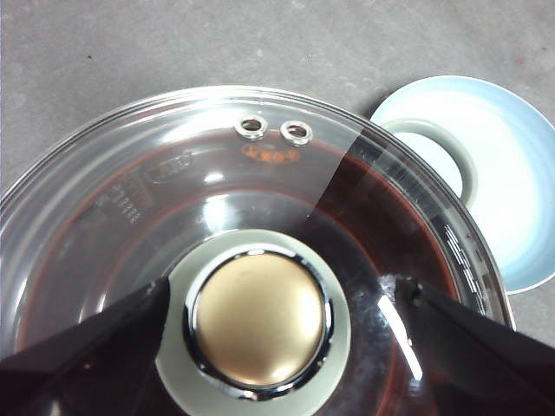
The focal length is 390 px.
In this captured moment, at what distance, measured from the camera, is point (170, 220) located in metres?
0.173

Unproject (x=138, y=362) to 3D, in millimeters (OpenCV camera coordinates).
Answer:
(-40, 42, 109)

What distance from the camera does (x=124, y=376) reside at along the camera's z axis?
102mm

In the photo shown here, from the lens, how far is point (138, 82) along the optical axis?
359mm

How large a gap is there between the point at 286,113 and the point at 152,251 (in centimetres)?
8.8

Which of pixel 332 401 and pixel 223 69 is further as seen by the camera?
pixel 223 69

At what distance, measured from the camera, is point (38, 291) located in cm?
15.1

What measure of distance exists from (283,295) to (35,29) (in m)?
0.391

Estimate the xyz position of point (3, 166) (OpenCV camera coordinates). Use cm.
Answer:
(-22.8, -3.4, 32.2)

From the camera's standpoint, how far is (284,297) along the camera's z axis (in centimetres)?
11.9

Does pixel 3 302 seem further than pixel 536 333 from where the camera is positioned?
No

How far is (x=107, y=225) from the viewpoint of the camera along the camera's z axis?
16.5cm

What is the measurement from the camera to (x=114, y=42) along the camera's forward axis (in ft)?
1.215

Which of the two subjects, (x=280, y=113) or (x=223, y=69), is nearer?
(x=280, y=113)

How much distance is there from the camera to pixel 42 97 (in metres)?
0.345

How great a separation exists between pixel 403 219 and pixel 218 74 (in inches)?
10.18

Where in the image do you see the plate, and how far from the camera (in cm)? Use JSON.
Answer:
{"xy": [485, 173], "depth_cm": 36.5}

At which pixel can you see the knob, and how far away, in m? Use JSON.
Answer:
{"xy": [260, 320], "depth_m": 0.116}

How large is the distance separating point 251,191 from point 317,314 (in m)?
0.078
